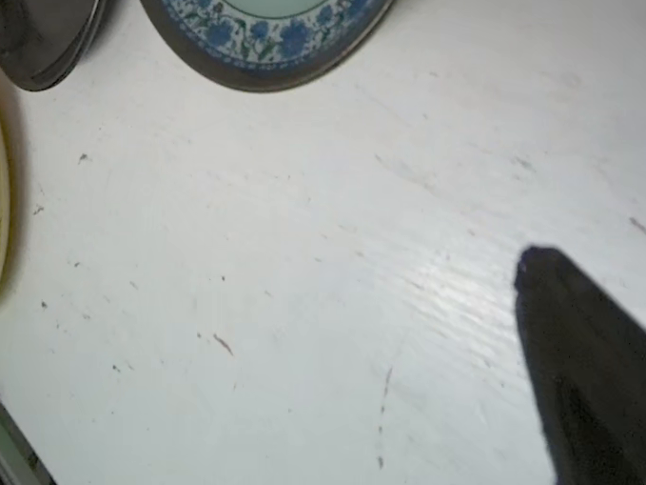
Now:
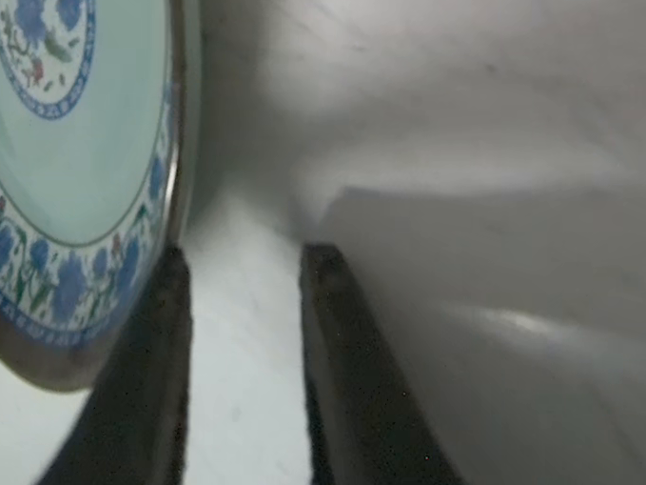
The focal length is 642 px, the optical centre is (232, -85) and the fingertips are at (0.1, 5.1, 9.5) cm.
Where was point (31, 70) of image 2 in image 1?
out of view
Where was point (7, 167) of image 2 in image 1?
out of view
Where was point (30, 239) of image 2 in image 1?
[250, 23]
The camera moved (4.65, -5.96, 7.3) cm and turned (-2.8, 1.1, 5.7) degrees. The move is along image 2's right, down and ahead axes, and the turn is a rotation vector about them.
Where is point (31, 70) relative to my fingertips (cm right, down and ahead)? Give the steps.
Match in image 1: out of view, so can't triangulate
Depth by eye ~ 15.3 cm
Right of the camera ~ -4.8 cm
Down from the camera ~ 3.5 cm
From the fingertips = (right, down, depth) - fingertips = (-4.8, 3.5, 15.3) - (0.1, 5.1, 9.5) = (-4.9, -1.6, 5.8) cm
Is that point where the fingertips would close? no
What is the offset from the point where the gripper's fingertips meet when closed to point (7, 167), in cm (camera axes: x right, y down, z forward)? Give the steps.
Match in image 1: out of view, so can't triangulate
Depth by eye ~ 16.5 cm
Right of the camera ~ -5.8 cm
Down from the camera ~ 6.0 cm
From the fingertips = (right, down, depth) - fingertips = (-5.8, 6.0, 16.5) - (0.1, 5.1, 9.5) = (-5.9, 0.9, 7.0) cm
Is that point where the fingertips would close? no
